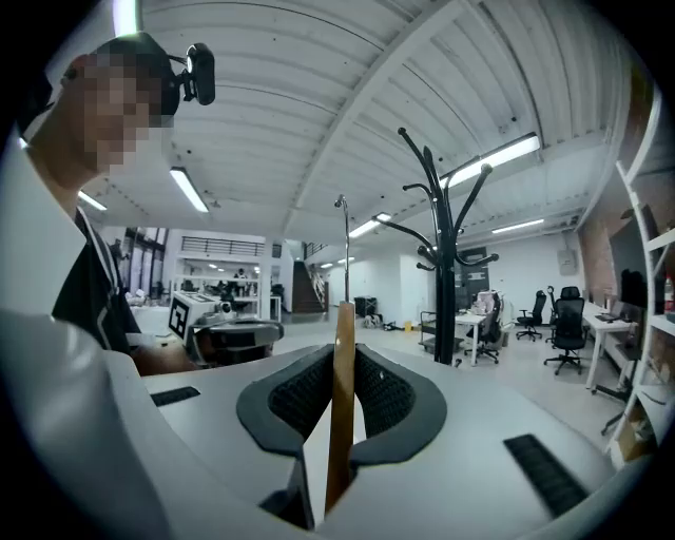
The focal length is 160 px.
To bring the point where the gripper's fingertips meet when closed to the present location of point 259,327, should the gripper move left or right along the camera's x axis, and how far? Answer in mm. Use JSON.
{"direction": "left", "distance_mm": 108}

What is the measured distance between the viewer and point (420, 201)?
2.71 meters

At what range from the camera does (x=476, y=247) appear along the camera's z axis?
4.57 meters

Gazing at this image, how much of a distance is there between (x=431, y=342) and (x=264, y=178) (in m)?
4.17

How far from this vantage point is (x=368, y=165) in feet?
6.20

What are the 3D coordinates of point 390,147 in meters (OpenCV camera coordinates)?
(0.538, -1.412, 1.554)

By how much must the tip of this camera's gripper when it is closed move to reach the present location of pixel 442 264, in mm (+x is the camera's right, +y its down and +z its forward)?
(264, -65, 275)

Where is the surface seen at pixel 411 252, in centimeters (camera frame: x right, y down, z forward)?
(212.1, -50.6, 478.6)

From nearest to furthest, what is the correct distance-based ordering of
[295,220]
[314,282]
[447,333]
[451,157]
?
[447,333], [451,157], [295,220], [314,282]

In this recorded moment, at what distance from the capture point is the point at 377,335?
409.7cm

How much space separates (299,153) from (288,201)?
131.3 centimetres

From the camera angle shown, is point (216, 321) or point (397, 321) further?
point (397, 321)

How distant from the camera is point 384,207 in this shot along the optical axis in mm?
2994

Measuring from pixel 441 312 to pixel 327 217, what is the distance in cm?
333.6

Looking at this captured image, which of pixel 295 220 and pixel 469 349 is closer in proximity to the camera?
pixel 469 349

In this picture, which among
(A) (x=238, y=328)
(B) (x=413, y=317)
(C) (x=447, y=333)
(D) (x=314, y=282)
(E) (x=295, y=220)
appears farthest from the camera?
(D) (x=314, y=282)

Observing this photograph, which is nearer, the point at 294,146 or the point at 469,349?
the point at 294,146

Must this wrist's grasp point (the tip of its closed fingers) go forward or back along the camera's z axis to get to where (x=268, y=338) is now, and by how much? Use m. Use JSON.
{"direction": "forward", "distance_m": 0.089}

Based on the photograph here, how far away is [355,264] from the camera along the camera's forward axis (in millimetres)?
6139

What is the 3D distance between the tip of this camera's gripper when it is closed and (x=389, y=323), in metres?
5.14

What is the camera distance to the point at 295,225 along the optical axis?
3847 millimetres

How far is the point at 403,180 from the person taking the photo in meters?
2.16

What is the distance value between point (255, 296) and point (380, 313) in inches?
150.27

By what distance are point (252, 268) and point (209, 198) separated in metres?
2.07

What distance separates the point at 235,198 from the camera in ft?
8.53

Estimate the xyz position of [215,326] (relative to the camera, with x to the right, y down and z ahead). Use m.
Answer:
(-0.186, 0.084, 0.187)

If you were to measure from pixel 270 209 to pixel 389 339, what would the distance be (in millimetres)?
4137
